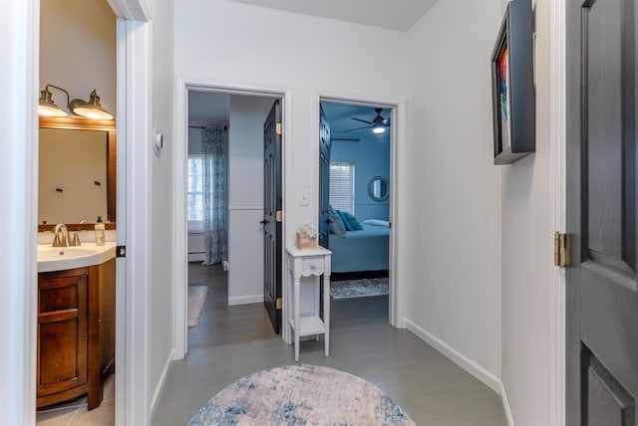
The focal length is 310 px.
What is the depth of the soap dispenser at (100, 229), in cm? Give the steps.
Opposite edges: (99, 216), (100, 245)
Real size ≈ 19.9 cm
Size in pixels = sqrt((100 - 99)^2 + (245 - 216)^2) = 29 px
Distance = focal length * real size / size in pixels = 310 * 19.9 / 29 = 212.7 cm
